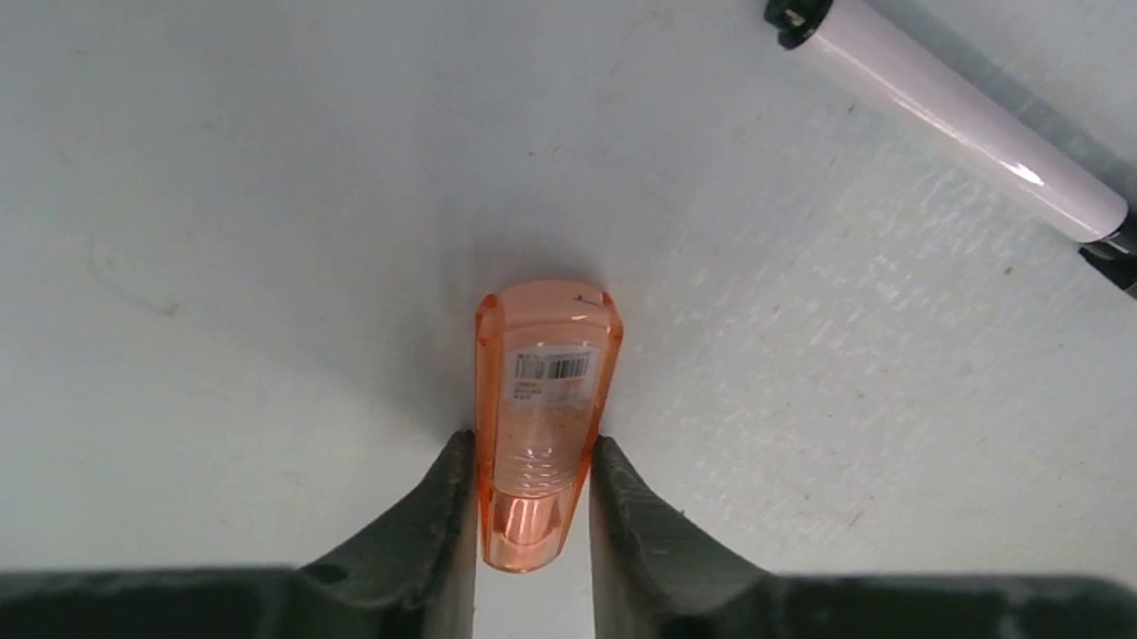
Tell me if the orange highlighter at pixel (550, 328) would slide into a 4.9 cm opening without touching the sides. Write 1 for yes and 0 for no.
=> 1
